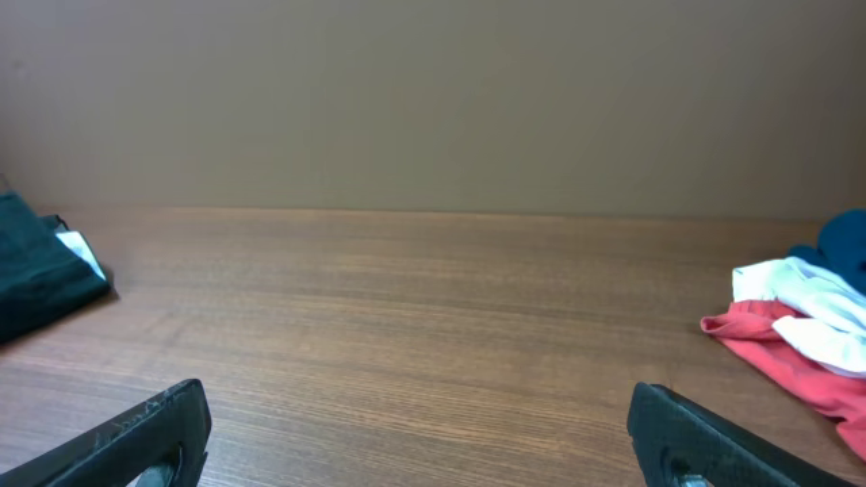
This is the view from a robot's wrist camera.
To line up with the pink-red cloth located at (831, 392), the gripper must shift right.
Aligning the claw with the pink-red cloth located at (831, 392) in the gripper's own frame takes 0.27 m right and 0.14 m down.
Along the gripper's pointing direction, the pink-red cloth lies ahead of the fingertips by 0.15 m.
